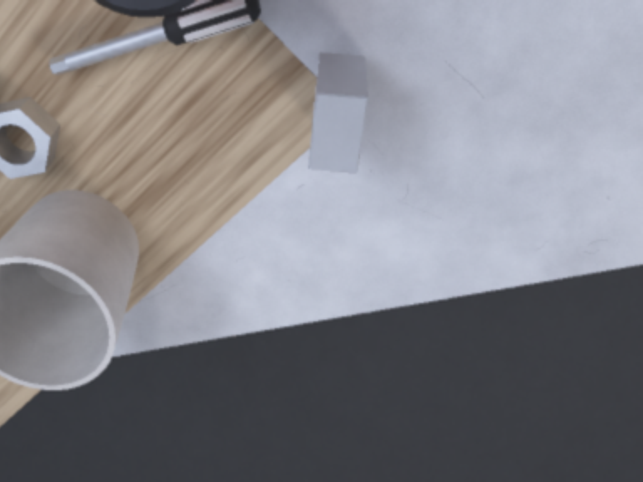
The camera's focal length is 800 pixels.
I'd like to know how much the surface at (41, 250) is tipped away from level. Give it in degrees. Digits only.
88

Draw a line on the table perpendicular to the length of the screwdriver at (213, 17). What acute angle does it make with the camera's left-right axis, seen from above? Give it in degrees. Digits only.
72

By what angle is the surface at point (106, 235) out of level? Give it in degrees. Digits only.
85

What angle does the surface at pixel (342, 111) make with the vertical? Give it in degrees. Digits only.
90

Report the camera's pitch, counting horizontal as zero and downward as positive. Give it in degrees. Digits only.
61

